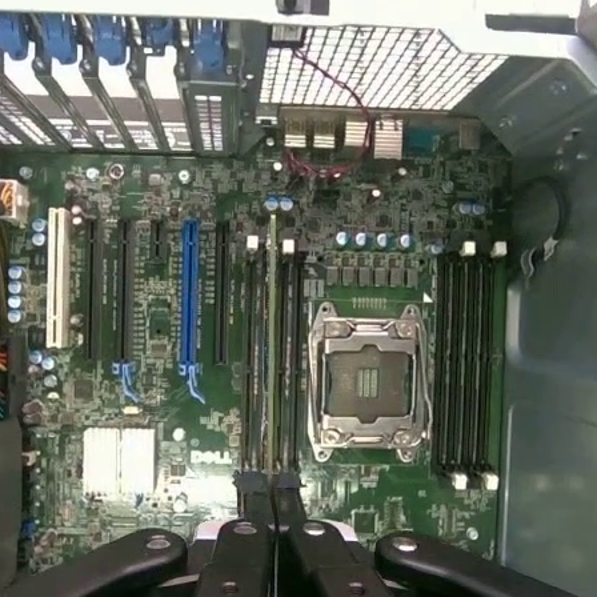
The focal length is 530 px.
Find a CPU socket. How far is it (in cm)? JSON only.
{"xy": [368, 403], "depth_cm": 33.9}
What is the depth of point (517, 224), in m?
0.33
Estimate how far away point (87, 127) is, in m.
0.29
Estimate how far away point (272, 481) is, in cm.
14.7
